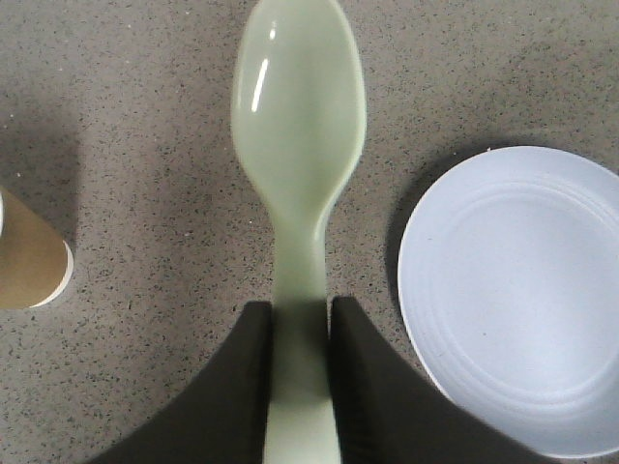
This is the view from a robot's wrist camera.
Tell me how far into the scene pixel (369,228) sits, measured from the camera. In cm, please. No need to be exact. Answer in a sentence. From where the picture was taken, pixel (369,228) is about 38cm away.
I'm trying to tell which is farther from the camera, pixel (533,26) or pixel (359,359). Answer in a sentence. Depth comparison of pixel (533,26) and pixel (359,359): the farther is pixel (533,26).
Which is the closer of the two, pixel (180,327) or pixel (591,158)? Answer in a sentence. Of pixel (180,327) and pixel (591,158), the one in front from the camera's view is pixel (180,327).
What's the depth to pixel (242,155)? In cm, please. No need to be exact. Answer in a sentence. The image puts pixel (242,155) at a depth of 13cm.
What's the straight distance from pixel (37,133) over to pixel (369,228)? In cm, please. No need to be exact. Answer in a sentence. In the real scene, pixel (37,133) and pixel (369,228) are separated by 28cm, point to point.
Find the depth of pixel (37,133). In cm, please. No need to be exact. Answer in a sentence. Pixel (37,133) appears at a camera distance of 39cm.
